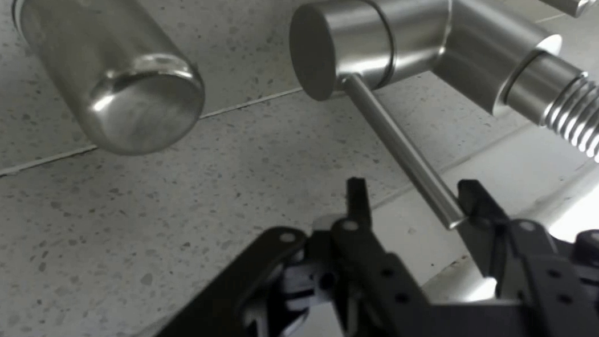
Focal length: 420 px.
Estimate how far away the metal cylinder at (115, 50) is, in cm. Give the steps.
Physical size ≈ 3.9 cm
Opposite edges: (57, 89), (157, 24)
Size in the image = sqrt((157 - 57)^2 + (89 - 24)^2) = 119 px
Distance = focal length * physical size / size in the image = 420 * 3.9 / 119 = 13.8 cm
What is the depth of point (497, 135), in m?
0.289
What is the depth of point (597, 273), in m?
0.114
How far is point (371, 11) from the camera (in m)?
0.186
